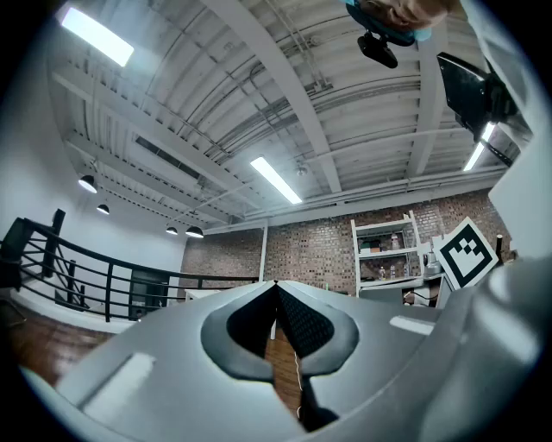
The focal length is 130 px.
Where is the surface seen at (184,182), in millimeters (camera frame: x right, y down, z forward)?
(-1846, -716, 2276)

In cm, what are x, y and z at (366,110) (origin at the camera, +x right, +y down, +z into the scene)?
(116.9, -138.0, 116.8)

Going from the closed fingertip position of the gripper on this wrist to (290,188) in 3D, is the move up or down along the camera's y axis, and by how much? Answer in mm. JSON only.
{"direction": "up", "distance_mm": 500}

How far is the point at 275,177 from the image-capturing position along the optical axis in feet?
5.63

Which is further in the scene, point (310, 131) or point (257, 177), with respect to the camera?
point (257, 177)

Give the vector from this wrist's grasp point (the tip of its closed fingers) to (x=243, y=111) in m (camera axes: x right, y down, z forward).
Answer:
(-0.417, -1.423, 1.272)

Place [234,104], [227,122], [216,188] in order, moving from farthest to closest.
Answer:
[216,188]
[227,122]
[234,104]

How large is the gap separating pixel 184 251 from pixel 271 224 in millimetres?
4528

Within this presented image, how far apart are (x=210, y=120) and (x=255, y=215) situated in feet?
8.20

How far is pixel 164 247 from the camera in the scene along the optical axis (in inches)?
171.90

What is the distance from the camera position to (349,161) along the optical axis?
2.04 m

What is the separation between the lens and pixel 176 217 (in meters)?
4.24

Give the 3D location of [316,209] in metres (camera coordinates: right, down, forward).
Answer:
(0.995, -0.206, 3.034)

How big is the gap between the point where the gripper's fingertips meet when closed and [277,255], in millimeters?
3199

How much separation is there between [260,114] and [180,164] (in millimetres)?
1698

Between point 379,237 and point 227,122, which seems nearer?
point 227,122

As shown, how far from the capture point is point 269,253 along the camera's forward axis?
3.32m

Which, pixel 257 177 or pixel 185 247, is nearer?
pixel 257 177

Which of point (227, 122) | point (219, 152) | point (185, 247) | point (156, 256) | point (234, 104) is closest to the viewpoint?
point (234, 104)

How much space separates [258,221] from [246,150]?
2124mm

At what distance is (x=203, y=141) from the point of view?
1795 millimetres

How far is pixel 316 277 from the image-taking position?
8.169 ft

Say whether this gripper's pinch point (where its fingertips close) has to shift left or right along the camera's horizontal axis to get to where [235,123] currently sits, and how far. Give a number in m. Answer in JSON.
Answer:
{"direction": "left", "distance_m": 0.557}

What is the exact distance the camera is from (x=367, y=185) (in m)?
2.54

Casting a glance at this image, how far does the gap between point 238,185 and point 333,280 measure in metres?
2.75

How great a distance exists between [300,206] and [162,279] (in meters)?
7.14

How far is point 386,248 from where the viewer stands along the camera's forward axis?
1.97m
